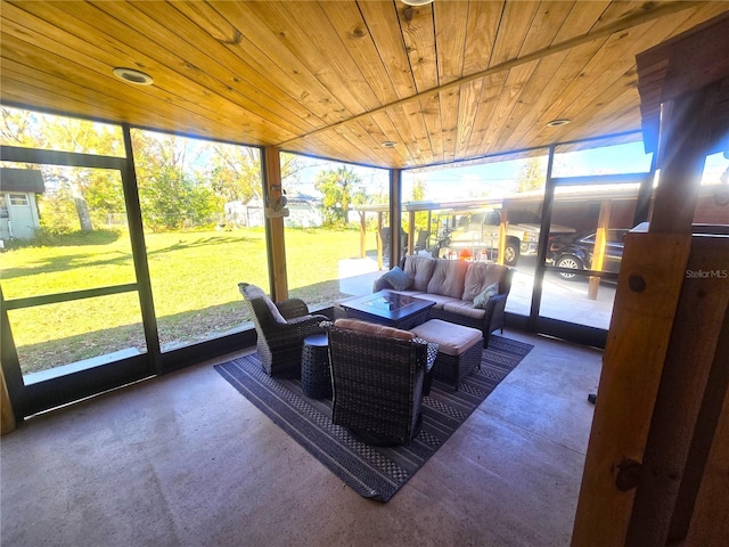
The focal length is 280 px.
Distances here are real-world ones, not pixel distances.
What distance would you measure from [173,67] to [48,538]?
2.64 m

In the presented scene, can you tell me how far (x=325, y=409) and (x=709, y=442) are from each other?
7.39 feet

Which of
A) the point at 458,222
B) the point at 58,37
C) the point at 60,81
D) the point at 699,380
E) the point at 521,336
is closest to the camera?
the point at 699,380

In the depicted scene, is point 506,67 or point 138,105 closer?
point 506,67

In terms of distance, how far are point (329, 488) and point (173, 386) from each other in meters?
2.00

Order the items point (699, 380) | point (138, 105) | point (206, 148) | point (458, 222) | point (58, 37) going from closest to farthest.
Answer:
point (699, 380) → point (58, 37) → point (138, 105) → point (206, 148) → point (458, 222)

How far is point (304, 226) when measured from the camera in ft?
14.7

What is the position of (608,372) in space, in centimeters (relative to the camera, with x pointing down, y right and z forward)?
(25, 62, 72)

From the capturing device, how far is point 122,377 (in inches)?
111

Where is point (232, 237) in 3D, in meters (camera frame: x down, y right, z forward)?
(-0.46, -1.68, 3.63)

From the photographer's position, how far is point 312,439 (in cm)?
212

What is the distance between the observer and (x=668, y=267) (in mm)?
636

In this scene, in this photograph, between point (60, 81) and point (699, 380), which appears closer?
point (699, 380)

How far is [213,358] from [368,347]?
2442 mm

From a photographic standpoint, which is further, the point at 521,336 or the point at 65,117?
the point at 521,336

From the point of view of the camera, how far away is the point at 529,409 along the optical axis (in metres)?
2.44

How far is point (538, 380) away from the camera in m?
2.87

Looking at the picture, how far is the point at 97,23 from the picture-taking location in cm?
126

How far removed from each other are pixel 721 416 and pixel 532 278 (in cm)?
391

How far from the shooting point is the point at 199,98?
2076 millimetres

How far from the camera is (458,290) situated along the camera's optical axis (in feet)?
13.7

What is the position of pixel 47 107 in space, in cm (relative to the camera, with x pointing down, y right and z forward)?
(-132, -253, 227)

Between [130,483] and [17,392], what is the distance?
153 cm
